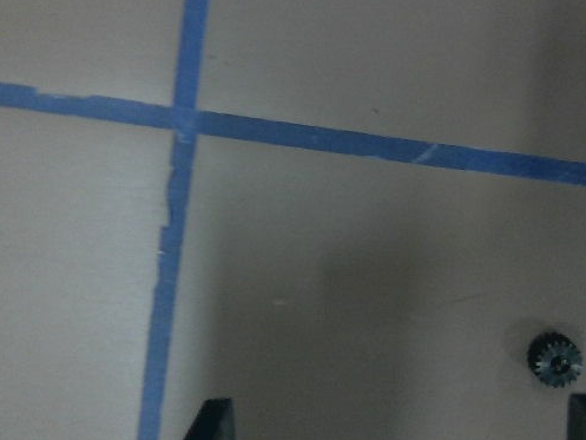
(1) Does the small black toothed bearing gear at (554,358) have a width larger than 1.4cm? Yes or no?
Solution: Yes
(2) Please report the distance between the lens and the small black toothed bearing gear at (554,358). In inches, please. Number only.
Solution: 9.2
